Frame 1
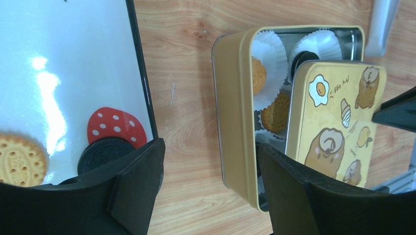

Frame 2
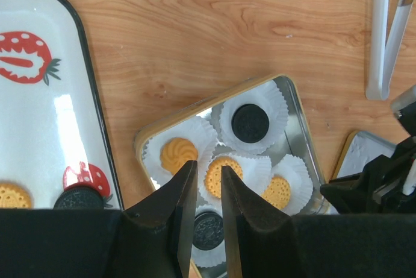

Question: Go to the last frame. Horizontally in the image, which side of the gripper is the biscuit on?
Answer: right

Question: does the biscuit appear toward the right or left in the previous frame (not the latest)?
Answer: right

